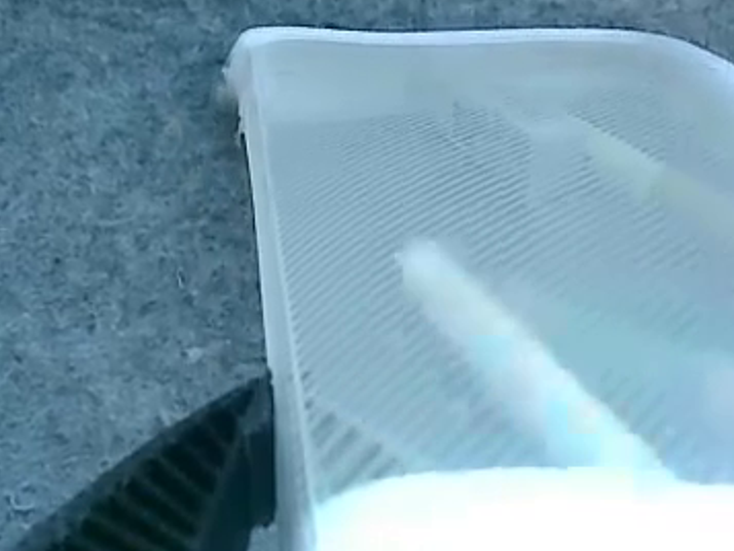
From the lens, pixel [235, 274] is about 27.5 cm away.
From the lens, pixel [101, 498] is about 10.3 cm away.
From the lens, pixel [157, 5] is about 27.4 cm away.
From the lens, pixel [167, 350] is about 27.2 cm away.
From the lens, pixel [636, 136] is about 26.6 cm away.
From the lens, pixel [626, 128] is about 26.7 cm away.
